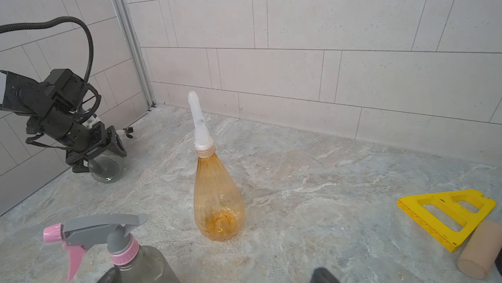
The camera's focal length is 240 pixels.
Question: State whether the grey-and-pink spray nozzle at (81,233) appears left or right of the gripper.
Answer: Left

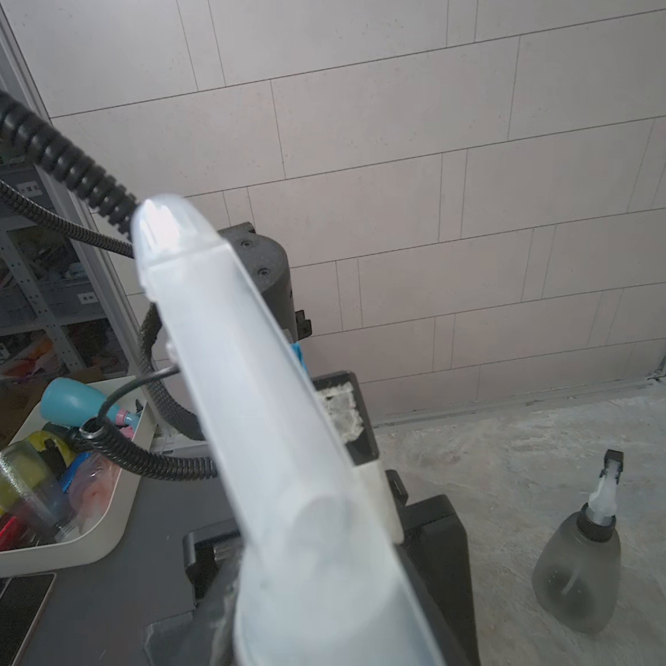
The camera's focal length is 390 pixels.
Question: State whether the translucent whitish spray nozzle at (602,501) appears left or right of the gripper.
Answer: Right

